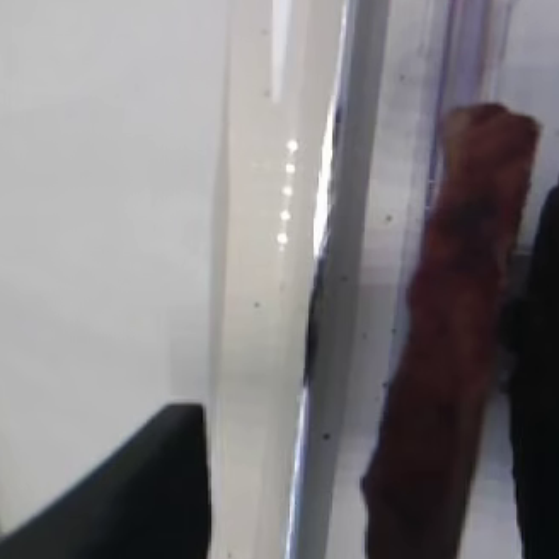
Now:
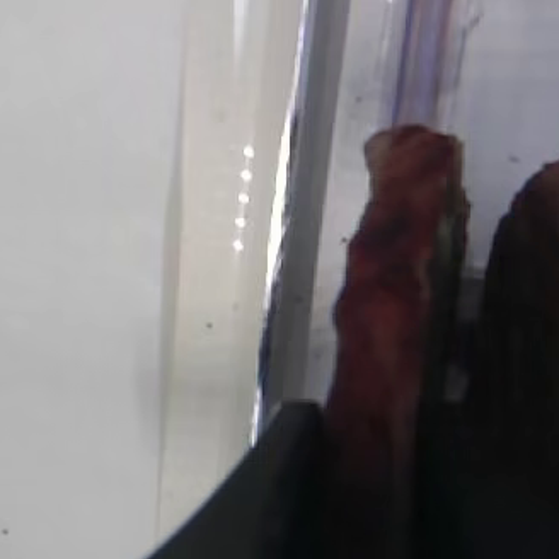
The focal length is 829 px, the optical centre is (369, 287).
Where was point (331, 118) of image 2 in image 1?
[375, 96]
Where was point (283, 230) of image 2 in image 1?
[329, 207]
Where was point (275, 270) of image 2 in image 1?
[321, 247]
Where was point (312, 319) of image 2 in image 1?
[359, 298]
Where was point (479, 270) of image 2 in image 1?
[528, 246]
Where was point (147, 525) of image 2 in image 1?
hidden
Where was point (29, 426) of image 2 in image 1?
[83, 405]
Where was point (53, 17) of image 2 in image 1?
[101, 1]
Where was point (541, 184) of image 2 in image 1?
out of view
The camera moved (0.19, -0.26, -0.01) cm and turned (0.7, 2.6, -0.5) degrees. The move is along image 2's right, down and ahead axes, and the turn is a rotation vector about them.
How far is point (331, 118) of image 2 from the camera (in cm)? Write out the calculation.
In image 1: (375, 96)
Lens distortion: small
Without the rotation = (375, 96) rotated by (-0.7, -2.6, 0.5) degrees = (339, 106)
Parallax in y = 106 − 118 = -12 px
Pixels from centre = 106 − 287 = -181 px
Depth = (focal length × move down − pixels from centre × move ahead) ÷ parallax = (829 × (-0.26) − (-181) × (-0.01)) ÷ (-12) = (-215.54 − 1.81) ÷ (-12) = -217.35 ÷ (-12) = 18.1 cm
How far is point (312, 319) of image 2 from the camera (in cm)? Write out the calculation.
In image 1: (359, 298)
Lens distortion: small
Without the rotation = (359, 298) rotated by (-0.7, -2.6, 0.5) degrees = (321, 308)
Parallax in y = 308 − 319 = -11 px
Pixels from centre = 308 − 287 = 21 px
Depth = (focal length × move down − pixels from centre × move ahead) ÷ parallax = (829 × (-0.26) − 21 × (-0.01)) ÷ (-11) = (-215.54 − (-0.21)) ÷ (-11) = -215.33 ÷ (-11) = 19.6 cm
